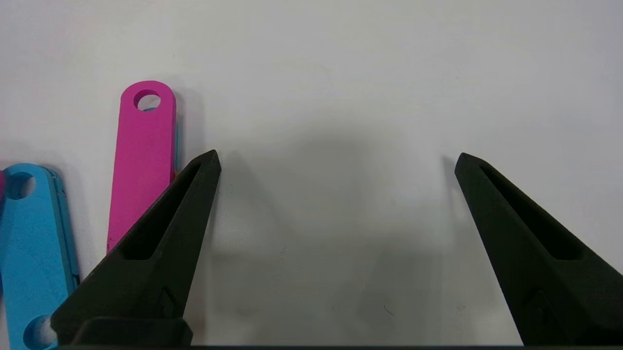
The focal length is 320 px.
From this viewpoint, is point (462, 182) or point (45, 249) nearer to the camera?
point (45, 249)

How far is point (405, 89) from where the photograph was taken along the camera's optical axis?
0.134 meters

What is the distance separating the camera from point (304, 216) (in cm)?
11.5

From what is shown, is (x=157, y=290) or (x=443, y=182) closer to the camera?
(x=157, y=290)

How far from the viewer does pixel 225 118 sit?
4.78 inches

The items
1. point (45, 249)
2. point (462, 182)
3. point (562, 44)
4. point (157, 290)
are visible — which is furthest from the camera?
point (562, 44)

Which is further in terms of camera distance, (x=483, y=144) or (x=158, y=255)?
(x=483, y=144)

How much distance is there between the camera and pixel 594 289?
0.071m

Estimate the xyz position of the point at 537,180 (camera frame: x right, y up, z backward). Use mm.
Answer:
(92, -1, -129)

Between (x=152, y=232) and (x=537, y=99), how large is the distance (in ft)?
0.535

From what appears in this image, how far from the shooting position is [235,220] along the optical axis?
11.2cm

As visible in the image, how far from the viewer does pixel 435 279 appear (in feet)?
0.372

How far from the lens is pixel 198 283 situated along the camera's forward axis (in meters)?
0.105

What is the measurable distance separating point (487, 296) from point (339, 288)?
54mm

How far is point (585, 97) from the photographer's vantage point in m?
0.145

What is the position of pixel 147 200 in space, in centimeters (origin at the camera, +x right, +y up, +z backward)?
(-5.6, -0.7, -10.7)

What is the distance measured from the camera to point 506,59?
0.146 meters

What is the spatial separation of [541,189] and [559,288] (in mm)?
69

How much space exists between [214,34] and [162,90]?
0.110 feet

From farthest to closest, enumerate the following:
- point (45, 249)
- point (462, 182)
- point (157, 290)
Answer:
point (462, 182) > point (45, 249) > point (157, 290)

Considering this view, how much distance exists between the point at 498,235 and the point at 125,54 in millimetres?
149

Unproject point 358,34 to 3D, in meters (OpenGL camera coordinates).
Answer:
(0.020, 0.064, -0.139)

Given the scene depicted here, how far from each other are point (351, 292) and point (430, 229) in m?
0.038
